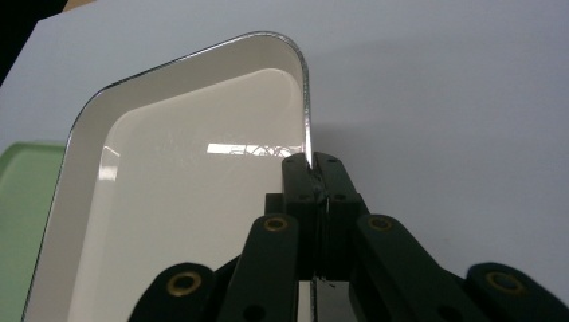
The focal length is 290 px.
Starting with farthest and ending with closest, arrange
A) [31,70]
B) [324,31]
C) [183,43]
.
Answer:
[31,70]
[183,43]
[324,31]

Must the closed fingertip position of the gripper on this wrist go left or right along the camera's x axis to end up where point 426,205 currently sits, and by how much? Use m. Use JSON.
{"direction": "right", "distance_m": 0.074}

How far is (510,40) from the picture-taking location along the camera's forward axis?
180 millimetres

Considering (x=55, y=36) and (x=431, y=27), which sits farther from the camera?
(x=55, y=36)

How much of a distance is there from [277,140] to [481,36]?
0.519 feet

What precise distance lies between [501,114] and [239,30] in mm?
206

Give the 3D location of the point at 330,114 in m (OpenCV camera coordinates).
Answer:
(0.034, -0.034, 0.215)

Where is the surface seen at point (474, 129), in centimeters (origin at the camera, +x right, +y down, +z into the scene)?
(11.3, -1.9, 17.2)

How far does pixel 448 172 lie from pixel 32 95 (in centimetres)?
51.5

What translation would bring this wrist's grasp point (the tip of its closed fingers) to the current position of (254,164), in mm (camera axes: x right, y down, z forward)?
(-23, -5, 27)

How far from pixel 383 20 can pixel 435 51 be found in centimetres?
4.9

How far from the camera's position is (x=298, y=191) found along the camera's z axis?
79 millimetres

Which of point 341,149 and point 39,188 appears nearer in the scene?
point 341,149

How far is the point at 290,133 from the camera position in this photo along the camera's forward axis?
5.27 inches

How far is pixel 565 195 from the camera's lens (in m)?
0.15

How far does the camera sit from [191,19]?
0.944ft

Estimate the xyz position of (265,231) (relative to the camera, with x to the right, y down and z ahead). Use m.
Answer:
(-0.004, 0.016, 0.066)

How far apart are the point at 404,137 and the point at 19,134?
1.536 ft

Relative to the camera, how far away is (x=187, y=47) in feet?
0.90

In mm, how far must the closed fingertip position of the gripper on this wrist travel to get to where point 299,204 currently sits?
39

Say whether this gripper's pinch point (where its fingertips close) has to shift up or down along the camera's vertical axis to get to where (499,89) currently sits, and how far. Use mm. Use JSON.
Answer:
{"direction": "up", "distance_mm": 49}

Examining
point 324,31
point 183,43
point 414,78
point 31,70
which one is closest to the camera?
point 414,78

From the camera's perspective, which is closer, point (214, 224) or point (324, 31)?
point (214, 224)

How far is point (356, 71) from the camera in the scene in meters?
0.22

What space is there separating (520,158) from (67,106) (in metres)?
0.43

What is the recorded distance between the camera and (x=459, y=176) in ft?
0.55

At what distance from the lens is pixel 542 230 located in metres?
0.14
